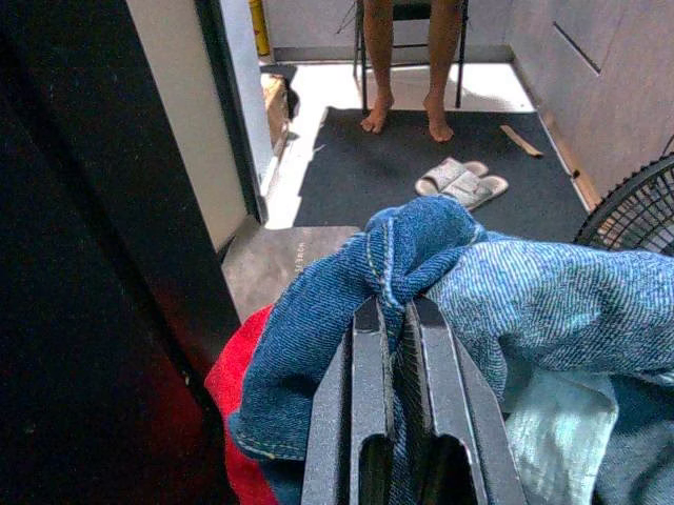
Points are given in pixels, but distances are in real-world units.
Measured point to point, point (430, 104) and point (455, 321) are 1.515 m apart.
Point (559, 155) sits 1.449 m from the camera.
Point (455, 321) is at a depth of 0.104 m.
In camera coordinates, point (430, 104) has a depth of 1.494 m.
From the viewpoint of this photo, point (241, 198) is 1.121 m away.
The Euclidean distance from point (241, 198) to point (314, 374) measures 1.057 m.
